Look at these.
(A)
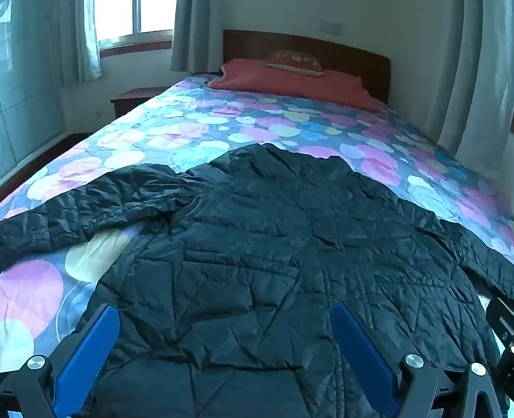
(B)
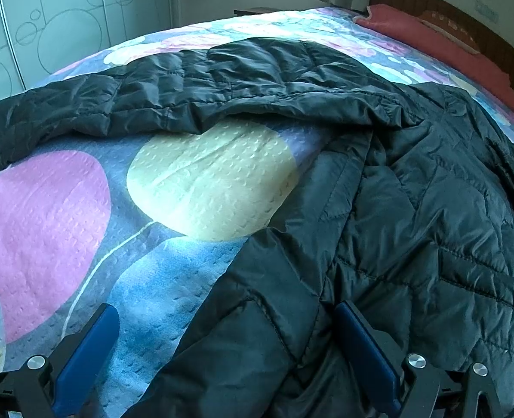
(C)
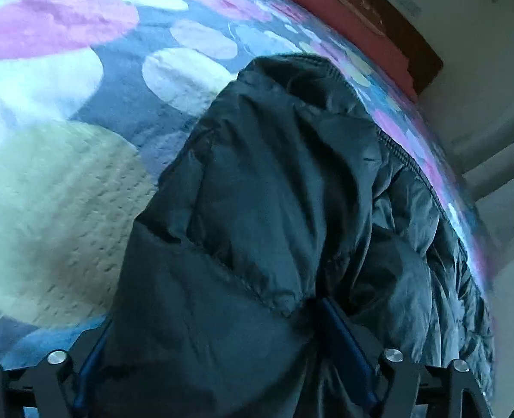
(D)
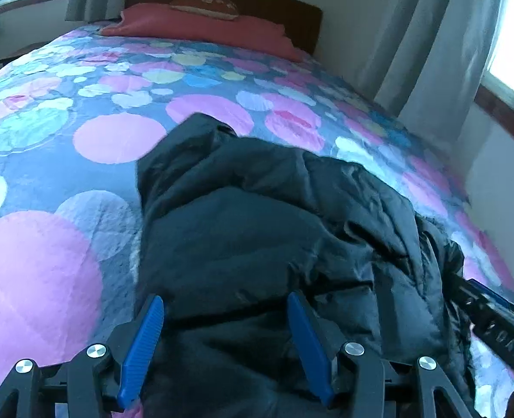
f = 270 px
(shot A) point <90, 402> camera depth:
14.7 cm
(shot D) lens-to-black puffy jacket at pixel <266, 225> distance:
14.5 cm
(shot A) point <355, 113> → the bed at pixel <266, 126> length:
62.7 cm
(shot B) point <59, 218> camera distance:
12.0 cm
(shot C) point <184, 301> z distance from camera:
7.9 cm
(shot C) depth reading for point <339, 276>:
11.5 cm
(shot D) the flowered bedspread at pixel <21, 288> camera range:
14.3 cm
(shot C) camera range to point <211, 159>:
10.4 cm
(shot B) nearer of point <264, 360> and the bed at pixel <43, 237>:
Point <264, 360>
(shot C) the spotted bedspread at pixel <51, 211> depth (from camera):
8.9 cm
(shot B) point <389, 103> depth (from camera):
16.8 cm
